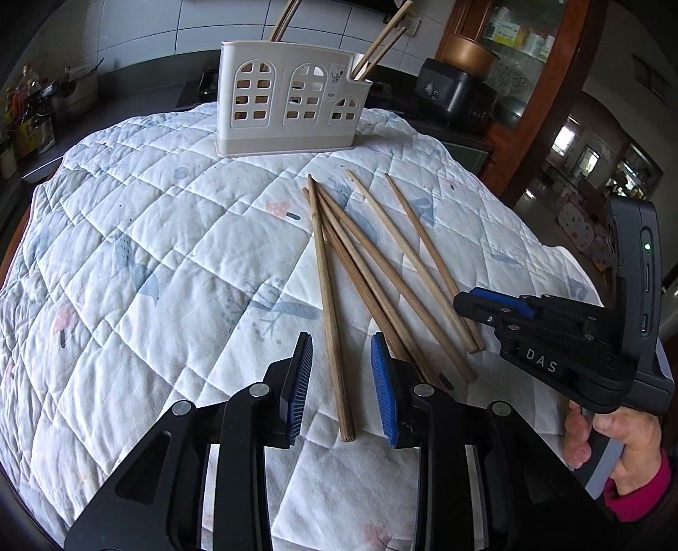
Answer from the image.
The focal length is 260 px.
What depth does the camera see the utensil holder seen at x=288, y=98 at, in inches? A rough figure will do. 10 in
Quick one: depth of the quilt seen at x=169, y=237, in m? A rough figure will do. 0.18 m
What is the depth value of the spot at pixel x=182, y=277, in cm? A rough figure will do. 16 cm
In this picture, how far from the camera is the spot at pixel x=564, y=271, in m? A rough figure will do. 0.29 m
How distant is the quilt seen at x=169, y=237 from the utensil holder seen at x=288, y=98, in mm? 202 mm
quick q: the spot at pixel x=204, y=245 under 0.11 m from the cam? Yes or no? No
